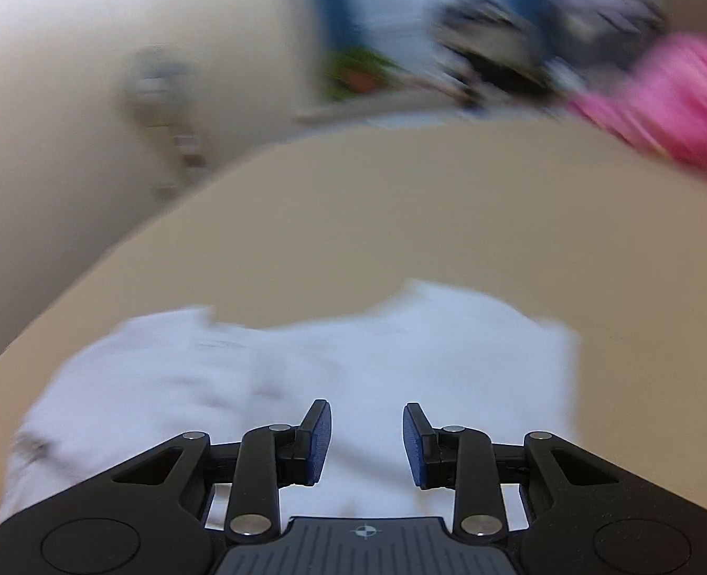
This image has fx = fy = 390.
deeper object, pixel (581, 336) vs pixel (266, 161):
pixel (266, 161)
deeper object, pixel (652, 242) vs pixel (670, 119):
pixel (670, 119)
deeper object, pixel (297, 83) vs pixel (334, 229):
pixel (297, 83)
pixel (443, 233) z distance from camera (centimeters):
46.4
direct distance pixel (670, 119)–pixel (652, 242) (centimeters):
50.6
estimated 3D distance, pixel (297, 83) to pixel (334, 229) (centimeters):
165.2
